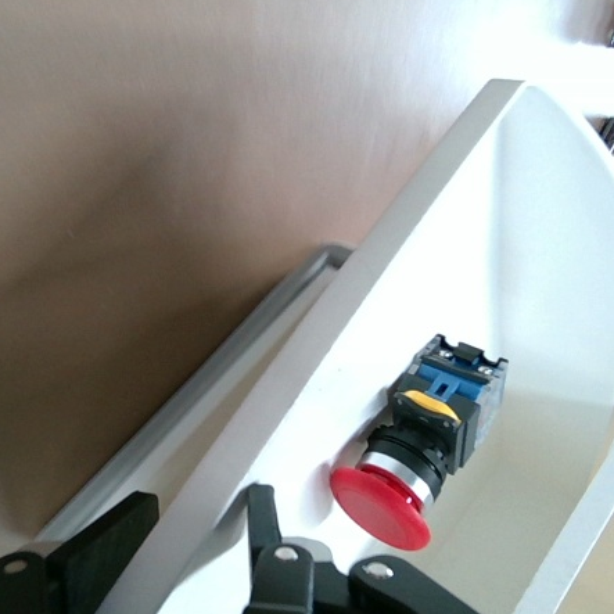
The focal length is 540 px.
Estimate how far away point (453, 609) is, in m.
0.096
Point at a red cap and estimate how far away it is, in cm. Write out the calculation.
Position in the image: (380, 503)
Edge pixels: (344, 467), (423, 547)
Apparent size = sqrt((423 - 344)^2 + (547 - 467)^2) = 112 px
True size ≈ 3.8 cm
Distance from the camera = focal length * true size / apparent size = 540 * 3.8 / 112 = 18.3 cm
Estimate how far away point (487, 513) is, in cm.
33.0
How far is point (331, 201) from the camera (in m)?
0.376
